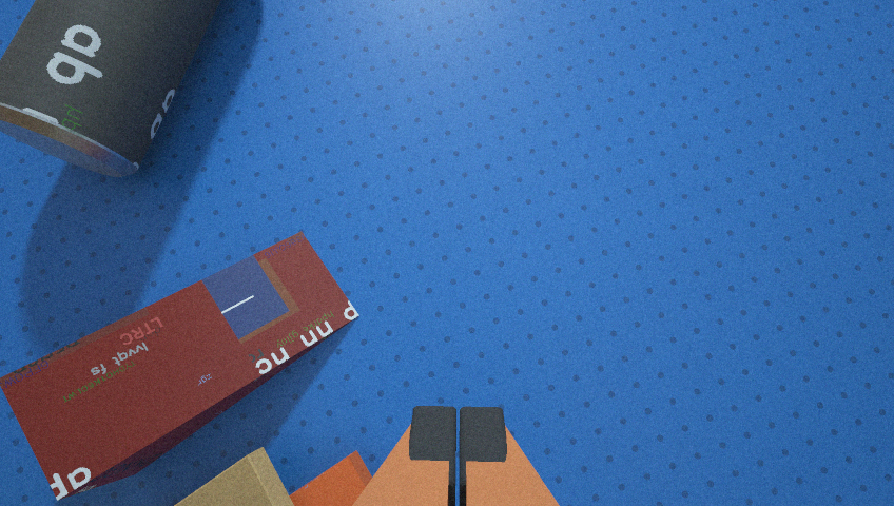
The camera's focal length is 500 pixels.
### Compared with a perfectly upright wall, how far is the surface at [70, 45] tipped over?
71°.

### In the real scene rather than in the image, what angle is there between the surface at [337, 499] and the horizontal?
0°.

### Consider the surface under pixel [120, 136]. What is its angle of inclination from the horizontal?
77°.

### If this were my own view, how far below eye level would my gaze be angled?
77°.

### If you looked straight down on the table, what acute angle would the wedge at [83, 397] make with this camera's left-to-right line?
36°.

